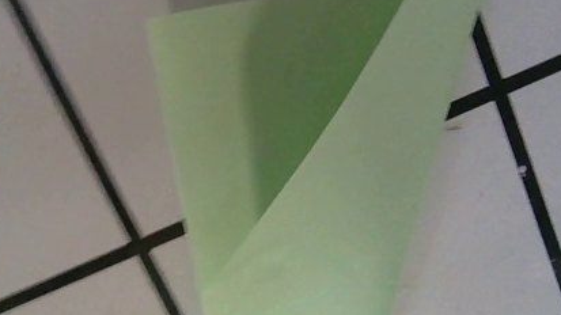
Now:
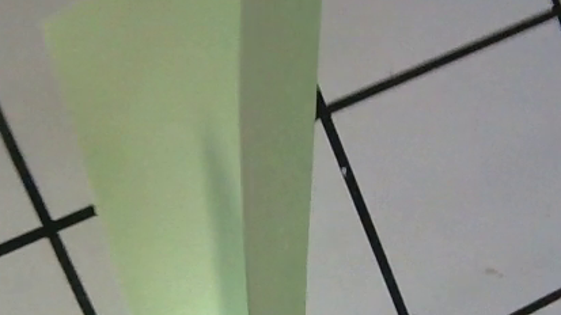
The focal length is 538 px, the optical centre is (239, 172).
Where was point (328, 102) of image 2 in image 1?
[507, 76]
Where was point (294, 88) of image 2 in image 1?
[461, 60]
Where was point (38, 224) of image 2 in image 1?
[127, 240]
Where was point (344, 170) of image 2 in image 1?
[523, 169]
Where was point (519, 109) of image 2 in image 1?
out of view
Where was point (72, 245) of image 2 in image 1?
[167, 266]
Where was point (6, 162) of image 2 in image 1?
[82, 167]
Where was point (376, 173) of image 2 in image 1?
out of view
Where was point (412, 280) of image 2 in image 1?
out of view
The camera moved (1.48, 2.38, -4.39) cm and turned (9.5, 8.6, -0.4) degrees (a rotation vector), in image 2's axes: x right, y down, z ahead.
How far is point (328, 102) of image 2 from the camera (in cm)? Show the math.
In image 1: (507, 76)
Lens distortion: small
With the camera's turn undone = (507, 76) rotated by (-9.5, -8.6, 0.4) degrees = (410, 171)
Shift in x = 410 - 328 = 82 px
Pixels from centre = 410 - 239 = 171 px
Depth = (focal length × move right - pixels from centre × move ahead) / shift = (538 × 1.48 - 171 × (-4.39)) / 82 = (796.24 - (-750.69)) / 82 = 1546.93 / 82 = 18.9 cm
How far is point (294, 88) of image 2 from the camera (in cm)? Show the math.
In image 1: (461, 60)
Lens distortion: small
With the camera's turn undone = (461, 60) rotated by (-9.5, -8.6, 0.4) degrees = (368, 155)
Shift in x = 368 - 294 = 74 px
Pixels from centre = 368 - 239 = 129 px
Depth = (focal length × move right - pixels from centre × move ahead) / shift = (538 × 1.48 - 129 × (-4.39)) / 74 = (796.24 - (-566.31)) / 74 = 1362.55 / 74 = 18.4 cm
